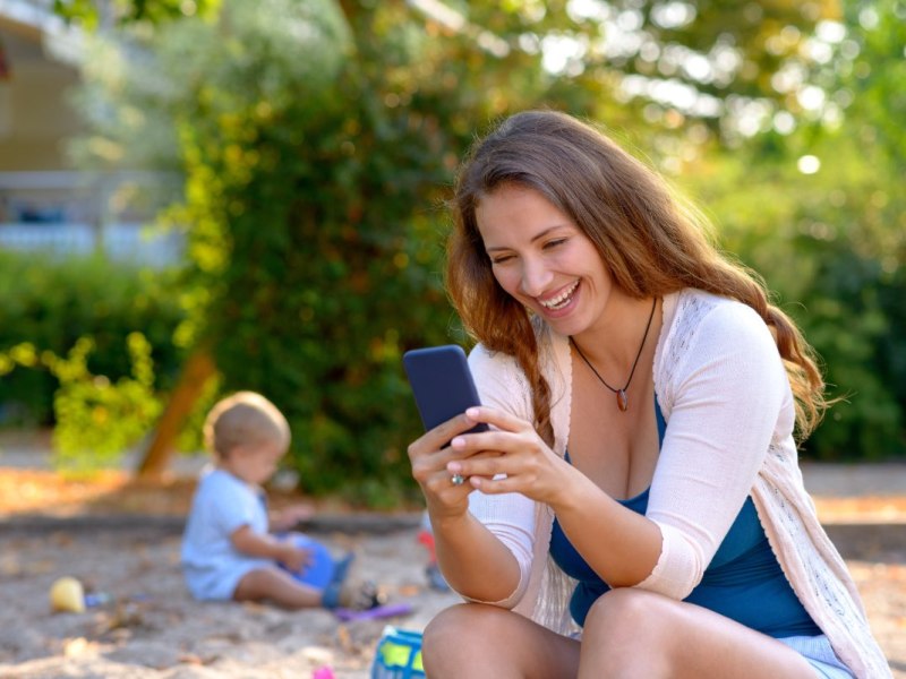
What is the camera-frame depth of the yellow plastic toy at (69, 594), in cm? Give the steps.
Opposite edges: (67, 576), (67, 612)
True size parallel to the image plane ≈ 13.9 cm
Apparent size = 612 - 576 = 36 px
Focal length ≈ 1200 px
Depth = focal length * true size / apparent size = 1200 * 13.9 / 36 = 463.3 cm
